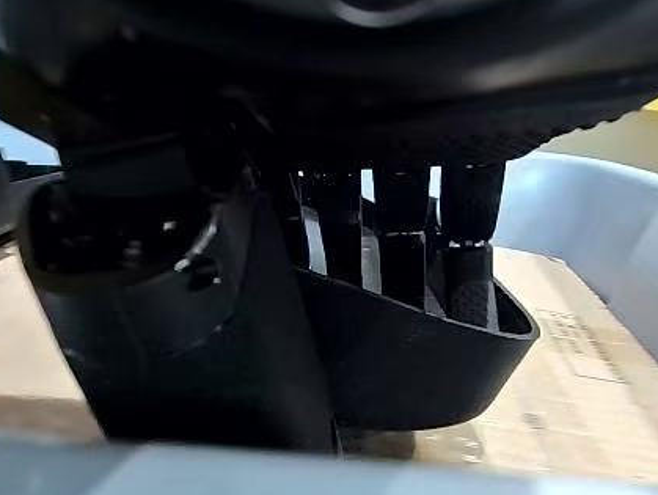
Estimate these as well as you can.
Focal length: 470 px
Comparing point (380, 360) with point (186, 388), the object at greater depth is point (380, 360).
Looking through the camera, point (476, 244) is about 5in away.
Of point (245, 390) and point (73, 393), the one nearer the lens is point (245, 390).
